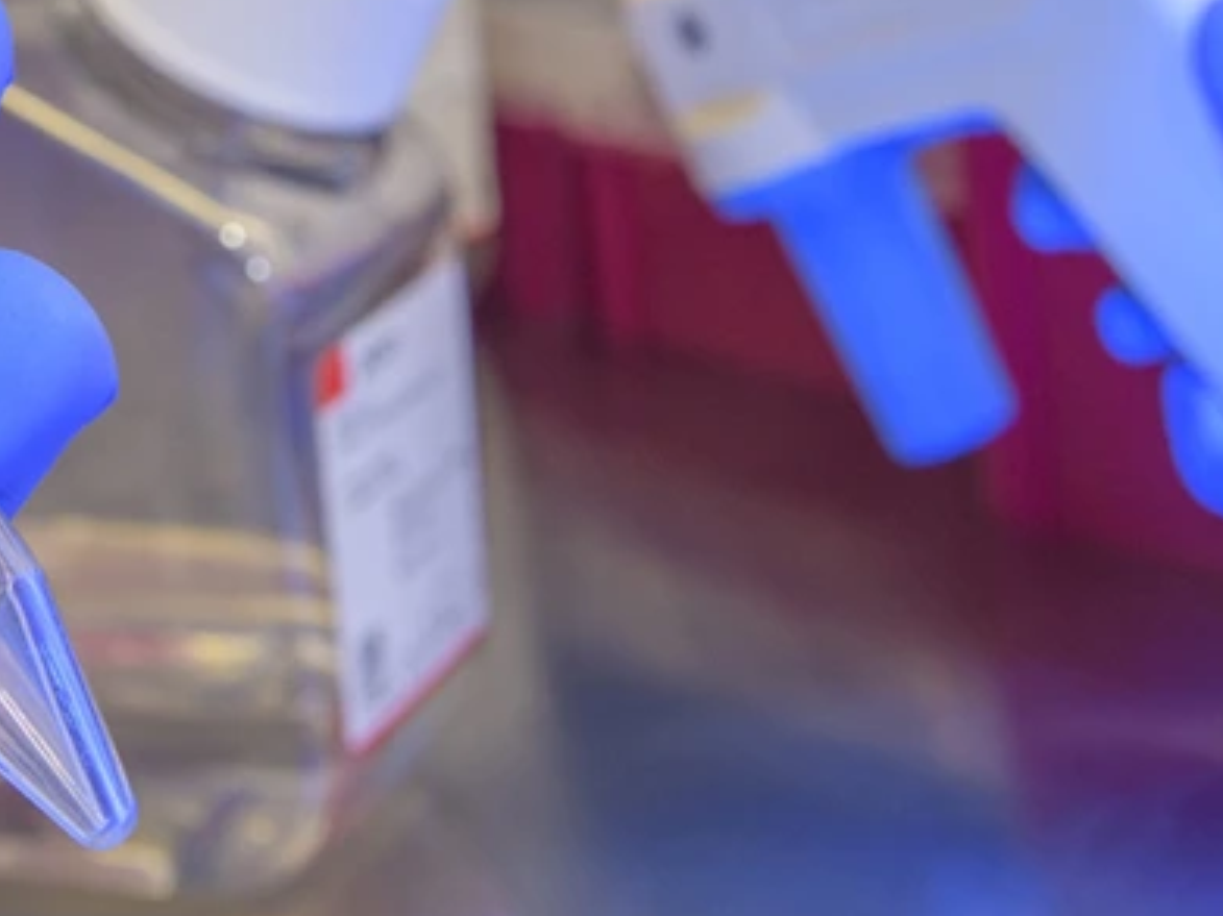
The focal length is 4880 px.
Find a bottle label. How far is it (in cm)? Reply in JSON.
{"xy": [401, 501], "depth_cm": 58.1}
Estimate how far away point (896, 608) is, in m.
0.647
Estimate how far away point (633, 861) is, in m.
0.583
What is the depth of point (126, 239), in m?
0.589
